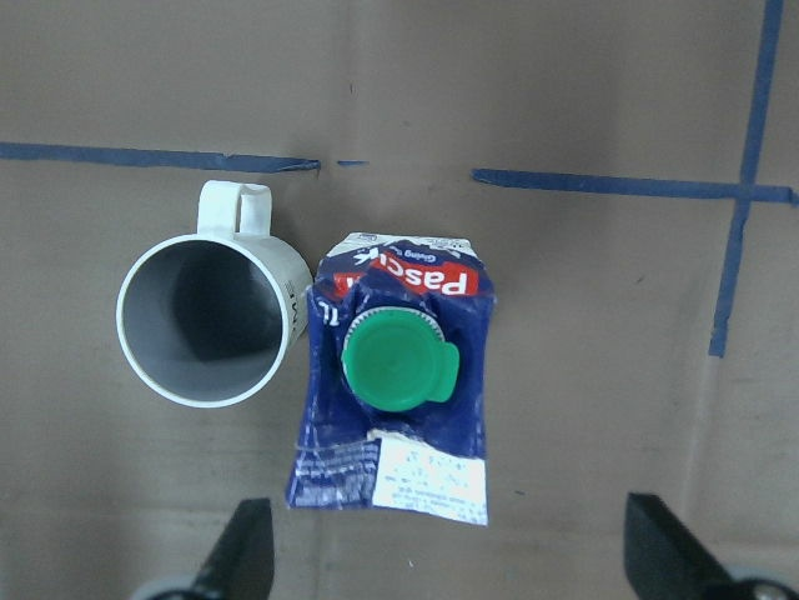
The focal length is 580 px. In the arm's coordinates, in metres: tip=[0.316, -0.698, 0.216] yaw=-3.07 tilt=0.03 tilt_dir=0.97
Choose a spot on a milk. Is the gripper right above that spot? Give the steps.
Milk: pixel (400, 413)
Where the gripper would land: (442, 481)
Error right in the picture ~ -0.013 m
Error up in the picture ~ 0.021 m
Picture right, in the arm's axes = (cos(yaw), sin(yaw)) = (cos(-3.07), sin(-3.07)) = (-0.997, -0.072)
Picture up, in the arm's axes = (-sin(yaw), cos(yaw)) = (0.072, -0.997)
Move = error right * picture right + error up * picture up = -0.013 * (-0.997, -0.072) + 0.021 * (0.072, -0.997) = (0.014, -0.020) m
Target = tip + move = (0.316, -0.698) + (0.014, -0.020) = (0.330, -0.718) m
Distance to move = sqrt(0.014**2 + (-0.020)**2) = 0.024 m
Lined up (within 0.02 m)? 0.024 >= 0.02, so no
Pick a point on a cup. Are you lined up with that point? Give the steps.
Cup: pixel (212, 324)
Where the gripper would land: (442, 481)
Error right in the picture ~ -0.133 m
Error up in the picture ~ 0.023 m
Picture right, in the arm's axes = (cos(yaw), sin(yaw)) = (cos(-3.07), sin(-3.07)) = (-0.997, -0.072)
Picture up, in the arm's axes = (-sin(yaw), cos(yaw)) = (0.072, -0.997)
Move = error right * picture right + error up * picture up = -0.133 * (-0.997, -0.072) + 0.023 * (0.072, -0.997) = (0.134, -0.013) m
Target = tip + move = (0.316, -0.698) + (0.134, -0.013) = (0.450, -0.711) m
Distance to move = sqrt(0.134**2 + (-0.013)**2) = 0.135 m
Lined up (within 0.02 m)? 0.135 >= 0.02, so no
